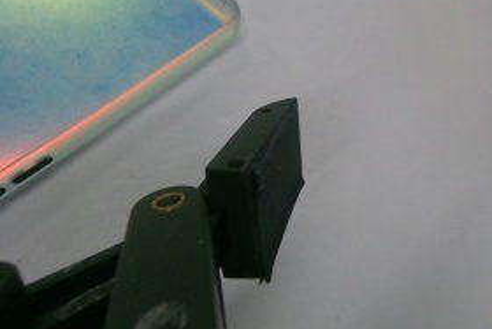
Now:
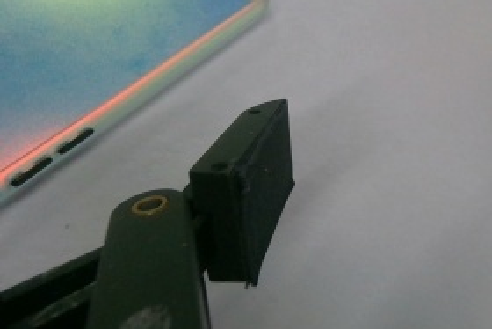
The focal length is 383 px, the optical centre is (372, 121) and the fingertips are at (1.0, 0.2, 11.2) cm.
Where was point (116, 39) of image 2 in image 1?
[80, 64]
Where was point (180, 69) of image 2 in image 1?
[147, 94]
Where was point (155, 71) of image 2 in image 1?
[121, 96]
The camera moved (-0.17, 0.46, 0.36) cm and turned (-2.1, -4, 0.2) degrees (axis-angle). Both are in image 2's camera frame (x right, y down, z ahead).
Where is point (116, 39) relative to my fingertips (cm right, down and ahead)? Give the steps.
Same point in image 1: (80, 64)
Lens distortion: small
Corrected for the turn = (80, 64) rotated by (2.1, 4, -0.2) degrees = (118, 54)
Parallax in y = 54 - 39 = 15 px
Pixels from centre = 54 - 121 = -67 px
Depth = (focal length · move down - pixels from centre · move ahead) / parallax = (383 · 0.46 - (-67) · 0.36) / 15 = (176.18 - (-24.12)) / 15 = 200.3 / 15 = 13.4 cm
Right of the camera = (x - centre x) · depth / focal length = (116 - 372) · 13.4 / 383 = -9.0 cm
Down from the camera = (y - centre y) · depth / focal length = (39 - 121) · 13.4 / 383 = -2.9 cm
From the fingertips = (right, down, depth) - fingertips = (-9.0, -2.9, 13.4) - (1.0, 0.2, 11.2) = (-10.0, -3.1, 2.2) cm
Between the fingers? no
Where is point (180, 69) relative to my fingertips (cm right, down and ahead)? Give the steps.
Same point in image 1: (147, 94)
Lens distortion: small
Corrected for the turn = (147, 94) rotated by (2.1, 4, -0.2) degrees = (181, 82)
Parallax in y = 82 - 69 = 13 px
Pixels from centre = 82 - 121 = -39 px
Depth = (focal length · move down - pixels from centre · move ahead) / parallax = (383 · 0.46 - (-39) · 0.36) / 13 = (176.18 - (-14.04)) / 13 = 190.22 / 13 = 14.6 cm
Right of the camera = (x - centre x) · depth / focal length = (180 - 372) · 14.6 / 383 = -7.3 cm
Down from the camera = (y - centre y) · depth / focal length = (69 - 121) · 14.6 / 383 = -2.0 cm
From the fingertips = (right, down, depth) - fingertips = (-7.3, -2.0, 14.6) - (1.0, 0.2, 11.2) = (-8.3, -2.2, 3.4) cm
Between the fingers? no
